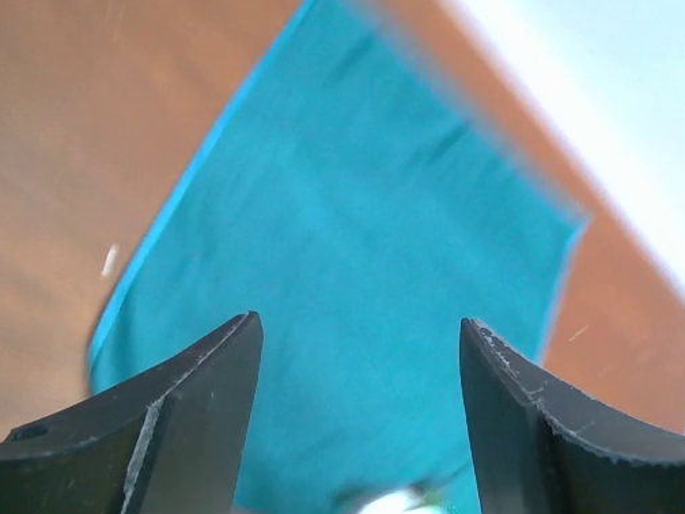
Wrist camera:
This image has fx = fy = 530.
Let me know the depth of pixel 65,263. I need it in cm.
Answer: 39.9 cm
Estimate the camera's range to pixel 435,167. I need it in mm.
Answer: 591 mm
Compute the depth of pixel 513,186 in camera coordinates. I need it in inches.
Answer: 25.9 in
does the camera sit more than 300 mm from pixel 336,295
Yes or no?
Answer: yes
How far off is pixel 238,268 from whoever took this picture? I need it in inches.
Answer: 18.3 in
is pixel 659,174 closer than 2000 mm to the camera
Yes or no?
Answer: yes
